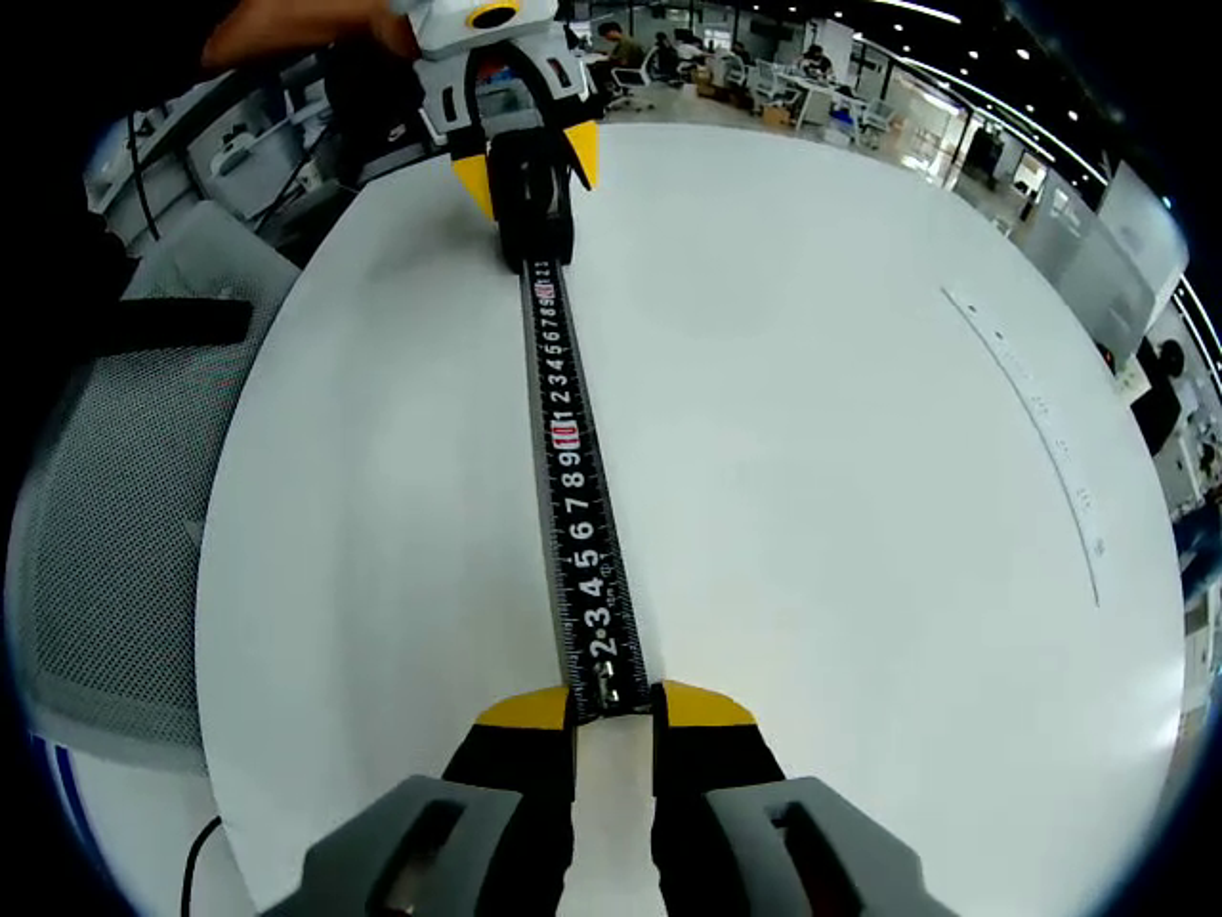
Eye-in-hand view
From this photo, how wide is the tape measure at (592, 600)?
23 millimeters.

